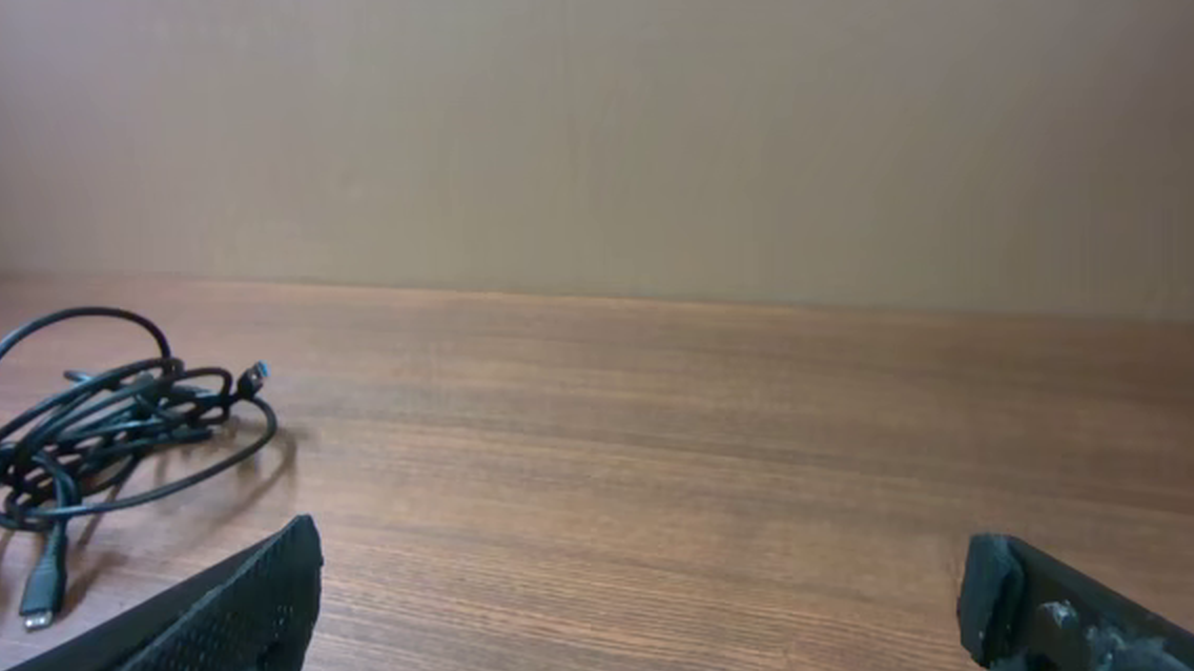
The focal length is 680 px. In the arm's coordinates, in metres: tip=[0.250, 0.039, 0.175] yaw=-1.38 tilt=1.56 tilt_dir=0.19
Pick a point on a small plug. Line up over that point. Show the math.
Small plug: pixel (43, 592)
Spot straight below the gripper: below the image
Error right in the image ~ -0.304 m
Error up in the image ~ 0.169 m
Image right, in the arm's axes = (cos(yaw), sin(yaw)) = (cos(-1.38), sin(-1.38)) = (0.190, -0.982)
Image up, in the arm's axes = (-sin(yaw), cos(yaw)) = (0.982, 0.190)
Move = error right * image right + error up * image up = -0.304 * (0.190, -0.982) + 0.169 * (0.982, 0.190) = (0.108, 0.331) m
Goal = tip + move = (0.250, 0.039) + (0.108, 0.331) = (0.358, 0.370) m
Distance to move = sqrt(0.108**2 + 0.331**2) = 0.348 m
Lined up to begin with (within 0.02 m)? 0.348 >= 0.02, so no
